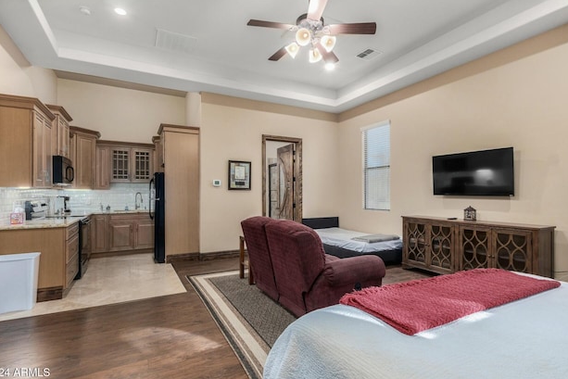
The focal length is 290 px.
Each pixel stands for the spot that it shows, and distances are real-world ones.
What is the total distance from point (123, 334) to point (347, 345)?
2.36 m

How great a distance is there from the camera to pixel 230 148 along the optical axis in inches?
225

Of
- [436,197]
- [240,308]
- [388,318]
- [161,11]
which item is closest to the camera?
[388,318]

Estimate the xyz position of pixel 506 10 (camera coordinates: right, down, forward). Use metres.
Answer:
(2.70, -2.17, 3.55)

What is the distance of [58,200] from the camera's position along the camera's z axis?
5.39m

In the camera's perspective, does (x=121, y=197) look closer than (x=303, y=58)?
No

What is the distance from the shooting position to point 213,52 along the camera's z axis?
4.75 meters

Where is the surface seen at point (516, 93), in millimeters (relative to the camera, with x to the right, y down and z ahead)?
(3027, -1254, 3788)

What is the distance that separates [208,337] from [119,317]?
3.59 ft

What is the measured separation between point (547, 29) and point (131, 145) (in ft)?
23.3

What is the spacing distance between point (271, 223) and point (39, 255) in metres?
2.71

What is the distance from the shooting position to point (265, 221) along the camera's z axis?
9.74 ft

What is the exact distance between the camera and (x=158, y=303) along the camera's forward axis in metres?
3.29

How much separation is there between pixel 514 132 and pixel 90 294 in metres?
5.84

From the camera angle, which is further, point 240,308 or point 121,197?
point 121,197

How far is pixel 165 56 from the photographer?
472 centimetres

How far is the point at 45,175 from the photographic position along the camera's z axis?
3.85 meters

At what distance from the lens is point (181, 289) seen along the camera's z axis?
12.4 ft

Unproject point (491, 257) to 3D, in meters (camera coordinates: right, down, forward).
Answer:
(2.56, 0.83, 3.56)

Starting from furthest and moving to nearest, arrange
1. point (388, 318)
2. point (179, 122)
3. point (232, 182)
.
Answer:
point (179, 122), point (232, 182), point (388, 318)

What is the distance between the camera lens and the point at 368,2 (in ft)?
11.6

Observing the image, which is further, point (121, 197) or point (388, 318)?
point (121, 197)

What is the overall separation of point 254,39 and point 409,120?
3.02 meters
